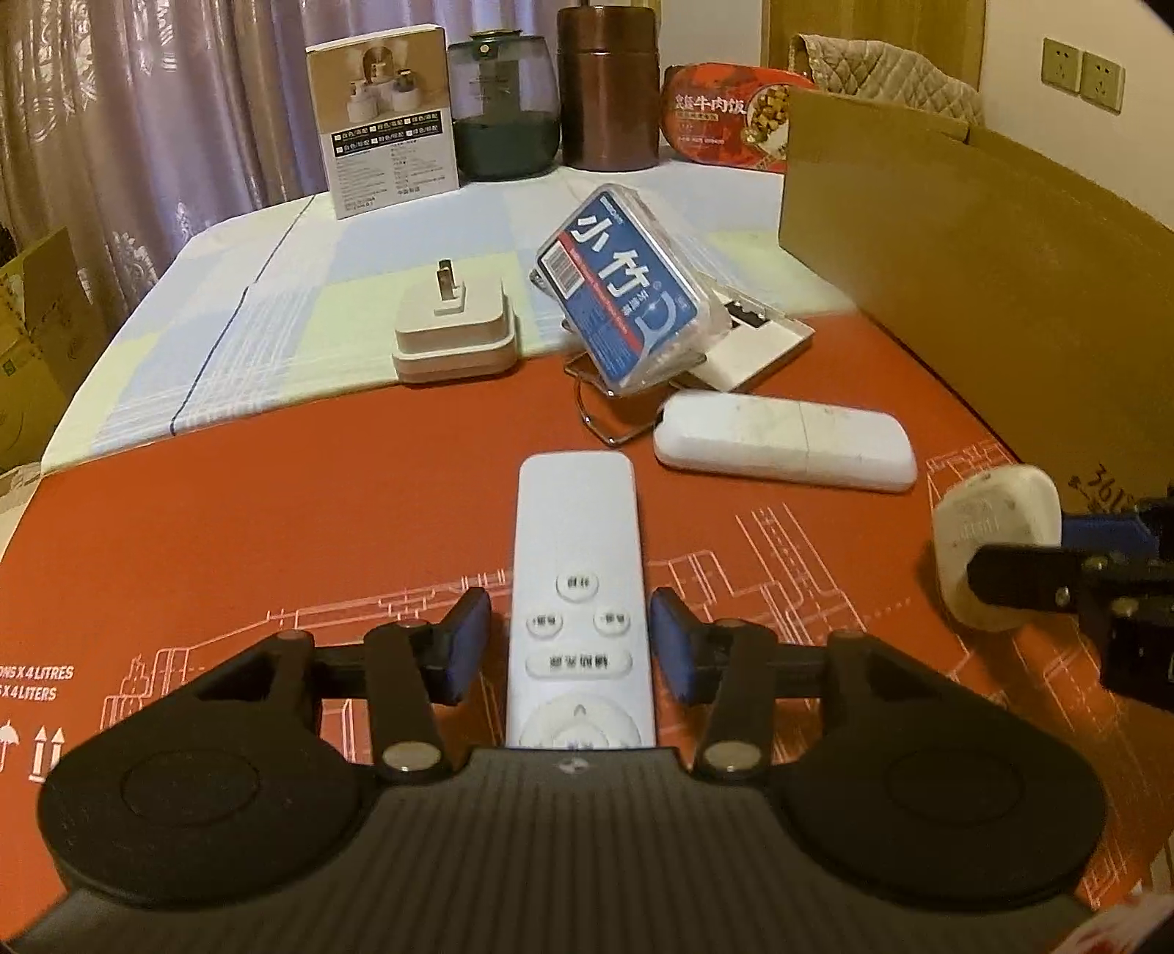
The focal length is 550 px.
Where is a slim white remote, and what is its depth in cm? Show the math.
Position in the image: (577, 527)
Opposite edges: (511, 599), (645, 599)
Apparent size = 645 − 511 = 134 px
Actual size ≈ 3.7 cm
Depth = focal length × actual size ÷ apparent size = 550 × 3.7 ÷ 134 = 15.2 cm
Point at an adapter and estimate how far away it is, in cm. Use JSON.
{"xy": [982, 515], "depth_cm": 13.5}
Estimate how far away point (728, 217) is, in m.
0.43
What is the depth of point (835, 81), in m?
0.54
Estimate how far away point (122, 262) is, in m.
1.10
